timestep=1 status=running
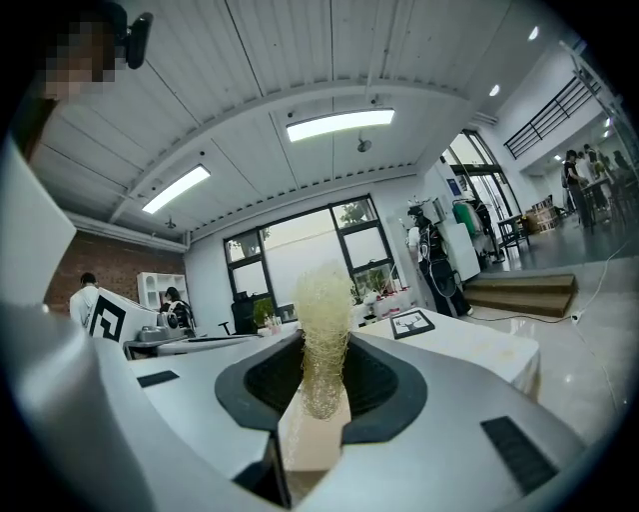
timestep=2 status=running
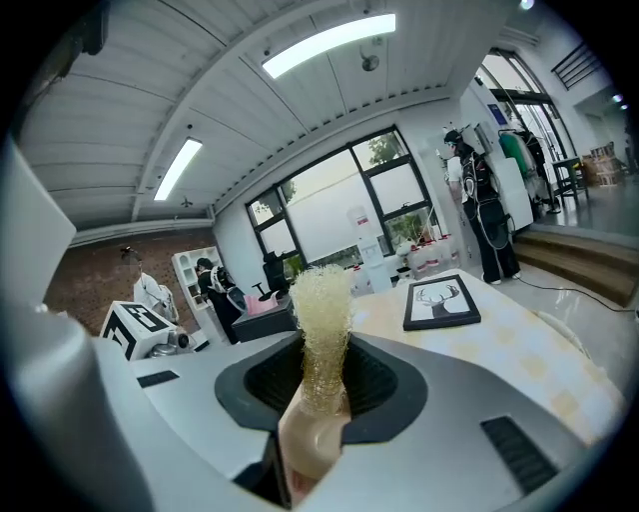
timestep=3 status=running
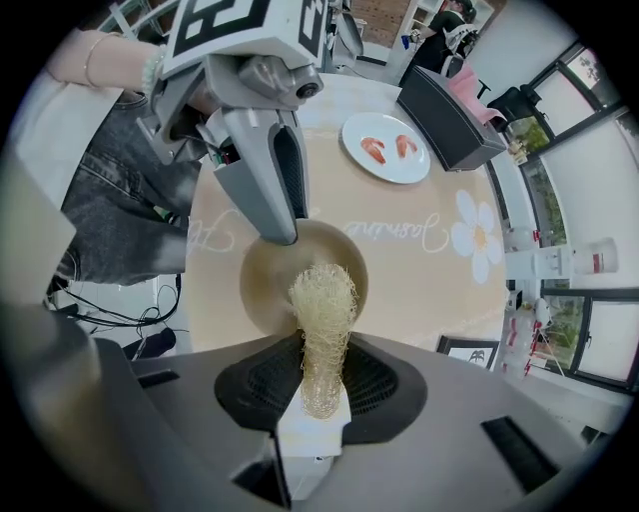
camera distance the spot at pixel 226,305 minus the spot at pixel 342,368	0.09 m.
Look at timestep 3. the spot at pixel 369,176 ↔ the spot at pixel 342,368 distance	0.23 m.
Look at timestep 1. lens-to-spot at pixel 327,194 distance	3.07 m.
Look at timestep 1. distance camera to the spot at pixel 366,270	3.03 m.
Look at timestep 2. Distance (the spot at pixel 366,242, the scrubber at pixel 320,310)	2.12 m.
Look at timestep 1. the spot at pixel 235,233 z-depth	3.14 m.
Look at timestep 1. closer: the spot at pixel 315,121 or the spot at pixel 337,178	The spot at pixel 315,121.
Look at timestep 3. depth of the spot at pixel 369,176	0.20 m.
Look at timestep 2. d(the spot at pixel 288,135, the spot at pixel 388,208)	2.14 m.
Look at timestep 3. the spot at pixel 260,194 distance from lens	0.08 m.
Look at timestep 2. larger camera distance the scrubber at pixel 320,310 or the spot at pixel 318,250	The spot at pixel 318,250.
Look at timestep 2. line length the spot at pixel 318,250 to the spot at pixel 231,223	2.23 m.
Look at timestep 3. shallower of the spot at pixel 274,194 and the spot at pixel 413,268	The spot at pixel 274,194.
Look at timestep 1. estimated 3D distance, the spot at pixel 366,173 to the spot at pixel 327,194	0.95 m.
